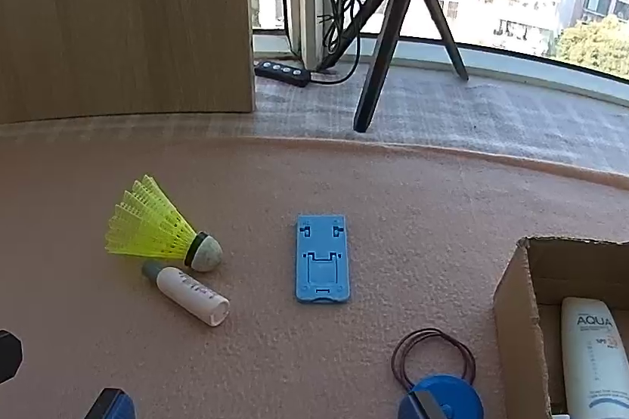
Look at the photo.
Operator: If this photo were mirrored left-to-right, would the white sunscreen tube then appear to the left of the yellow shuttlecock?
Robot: Yes.
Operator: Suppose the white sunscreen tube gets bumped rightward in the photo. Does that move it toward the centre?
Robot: No.
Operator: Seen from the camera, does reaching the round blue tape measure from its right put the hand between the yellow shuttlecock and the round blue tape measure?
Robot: No.
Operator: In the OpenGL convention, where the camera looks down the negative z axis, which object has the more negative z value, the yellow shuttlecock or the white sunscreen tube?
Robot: The yellow shuttlecock.
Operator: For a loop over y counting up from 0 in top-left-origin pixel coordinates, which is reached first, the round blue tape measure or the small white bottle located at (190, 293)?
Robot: The small white bottle.
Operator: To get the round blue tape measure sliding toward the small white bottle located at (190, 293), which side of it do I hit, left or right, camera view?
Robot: Right.
